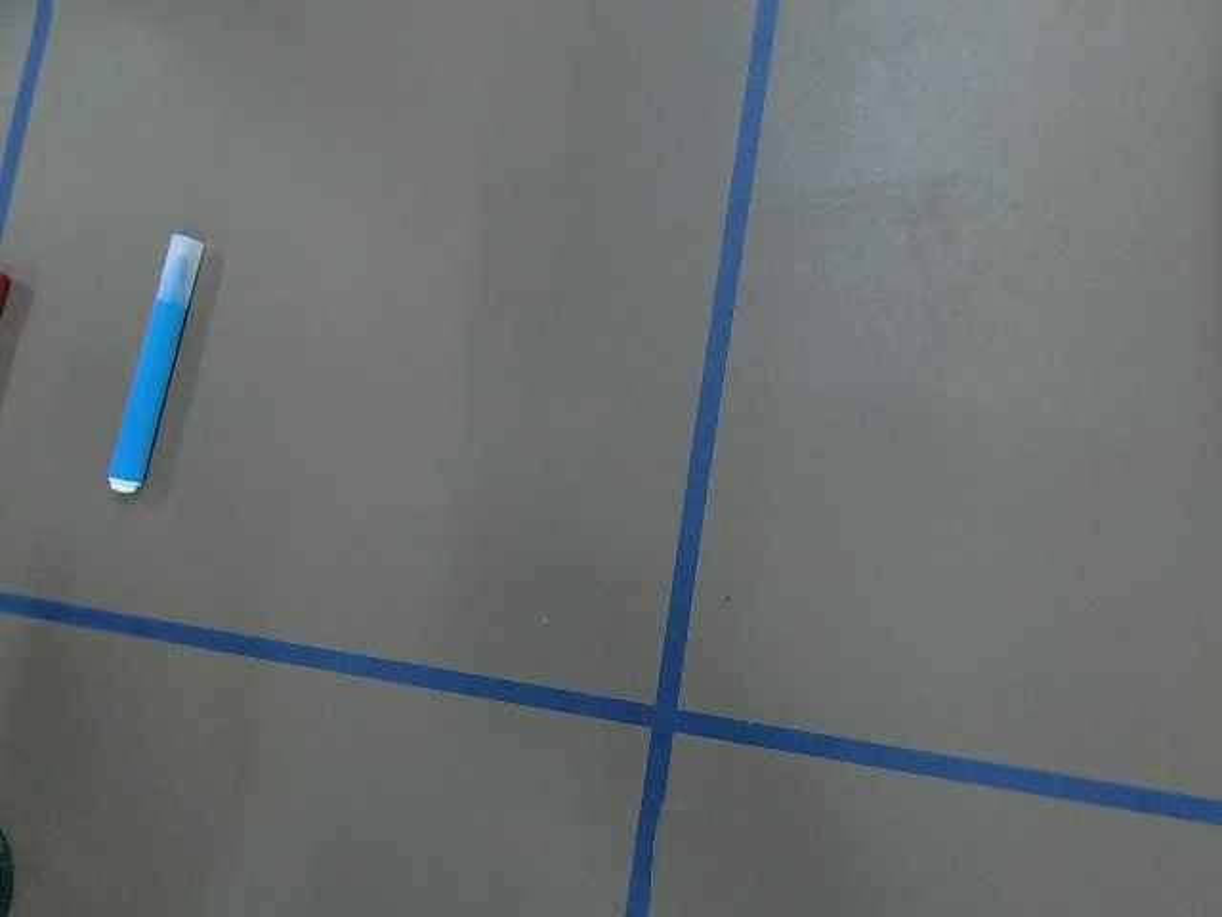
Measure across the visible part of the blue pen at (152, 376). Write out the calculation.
Actual size ≈ 13.3 cm
Opposite edges: (122, 491), (189, 238)
Size in pixels = sqrt((189 - 122)^2 + (491 - 238)^2) = 262 px
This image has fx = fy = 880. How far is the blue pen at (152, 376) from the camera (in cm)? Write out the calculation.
Distance = focal length * actual size / size in pixels = 880 * 13.3 / 262 = 44.7 cm
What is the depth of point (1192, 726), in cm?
36.5
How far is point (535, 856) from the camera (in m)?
0.397
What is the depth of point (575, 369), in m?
0.423
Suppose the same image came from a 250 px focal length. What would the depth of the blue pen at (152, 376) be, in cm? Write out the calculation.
Distance = focal length * actual size / size in pixels = 250 * 13.3 / 262 = 12.7 cm
